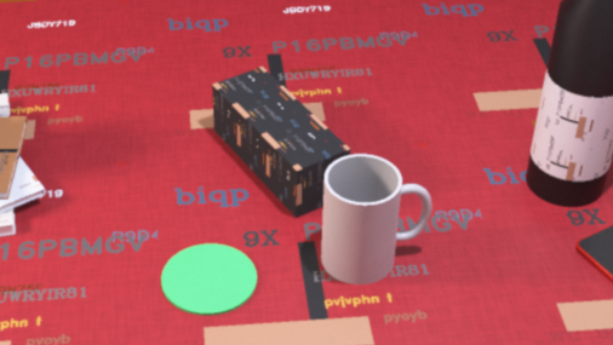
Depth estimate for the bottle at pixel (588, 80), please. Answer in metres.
approx. 1.16 meters

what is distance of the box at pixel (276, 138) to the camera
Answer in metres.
approx. 1.24 meters

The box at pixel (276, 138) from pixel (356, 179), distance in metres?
approx. 0.12 meters

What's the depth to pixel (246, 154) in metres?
approx. 1.30 meters

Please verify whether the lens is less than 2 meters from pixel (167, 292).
yes

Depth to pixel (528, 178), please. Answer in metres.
approx. 1.29 meters

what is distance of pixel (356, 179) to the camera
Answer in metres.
approx. 1.17 meters

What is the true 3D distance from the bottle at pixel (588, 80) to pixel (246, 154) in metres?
approx. 0.40 meters

